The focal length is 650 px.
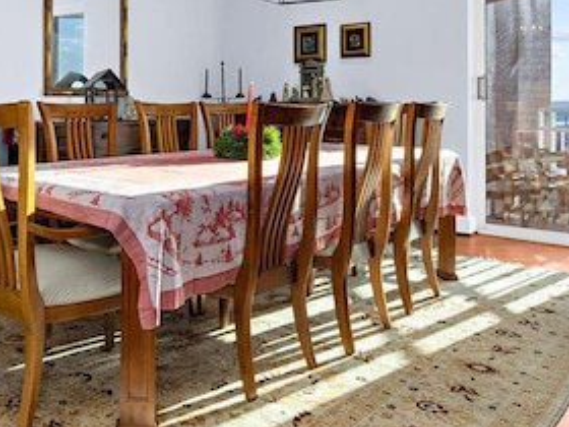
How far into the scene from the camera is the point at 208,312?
3212 millimetres

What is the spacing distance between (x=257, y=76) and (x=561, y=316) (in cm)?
360

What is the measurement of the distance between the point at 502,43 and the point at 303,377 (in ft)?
11.7

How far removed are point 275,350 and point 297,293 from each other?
1.22 feet

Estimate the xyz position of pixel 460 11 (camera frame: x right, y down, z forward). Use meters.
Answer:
(1.31, -1.55, 5.13)

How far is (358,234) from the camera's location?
3072 mm

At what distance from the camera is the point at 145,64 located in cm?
553

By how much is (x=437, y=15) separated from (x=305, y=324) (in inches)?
138

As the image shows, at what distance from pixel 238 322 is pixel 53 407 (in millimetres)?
666

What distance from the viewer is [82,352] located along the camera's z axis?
2.62 metres

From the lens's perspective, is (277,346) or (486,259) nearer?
(277,346)

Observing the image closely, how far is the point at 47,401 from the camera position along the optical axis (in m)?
2.17

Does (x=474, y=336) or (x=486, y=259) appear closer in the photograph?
(x=474, y=336)

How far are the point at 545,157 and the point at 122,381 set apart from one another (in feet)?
13.3

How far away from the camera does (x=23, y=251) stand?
1.81m

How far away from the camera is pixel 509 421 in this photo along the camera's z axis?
2.34m

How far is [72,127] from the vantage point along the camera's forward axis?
335 cm

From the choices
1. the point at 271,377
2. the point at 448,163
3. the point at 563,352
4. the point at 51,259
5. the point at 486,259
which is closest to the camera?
the point at 51,259

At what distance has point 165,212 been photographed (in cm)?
195

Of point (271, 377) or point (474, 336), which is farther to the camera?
point (474, 336)

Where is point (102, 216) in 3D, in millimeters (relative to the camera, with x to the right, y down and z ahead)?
(-541, 11, 1902)

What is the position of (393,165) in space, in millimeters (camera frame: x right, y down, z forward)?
(496, -243, 3275)

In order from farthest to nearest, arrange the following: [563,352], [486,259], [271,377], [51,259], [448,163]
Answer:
[486,259] → [448,163] → [563,352] → [271,377] → [51,259]
